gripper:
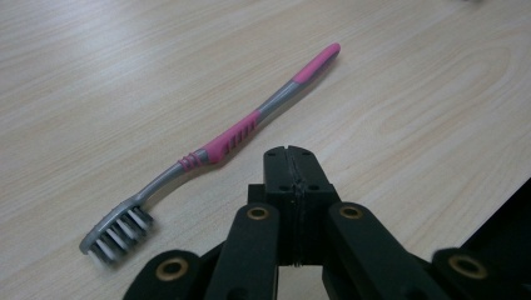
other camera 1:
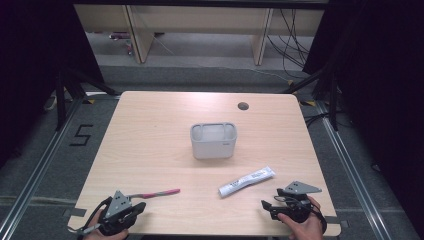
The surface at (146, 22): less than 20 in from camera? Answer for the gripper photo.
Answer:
yes
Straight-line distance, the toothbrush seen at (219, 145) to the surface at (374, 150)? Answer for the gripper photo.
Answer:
I'd say 3.4 in.
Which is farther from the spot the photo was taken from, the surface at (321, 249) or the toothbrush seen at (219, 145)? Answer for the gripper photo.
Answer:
My answer is the toothbrush seen at (219, 145).
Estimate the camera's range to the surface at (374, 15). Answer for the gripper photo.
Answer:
The depth is 8.2 in.
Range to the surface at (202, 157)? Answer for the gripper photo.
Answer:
Somewhere near 5.6 in.
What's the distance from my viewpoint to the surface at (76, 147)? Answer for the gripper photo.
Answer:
Roughly 6.3 in from the viewpoint.
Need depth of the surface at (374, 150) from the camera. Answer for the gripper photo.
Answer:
I'd estimate 6.0 in.
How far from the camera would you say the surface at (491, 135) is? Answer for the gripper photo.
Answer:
About 6.0 in from the camera.
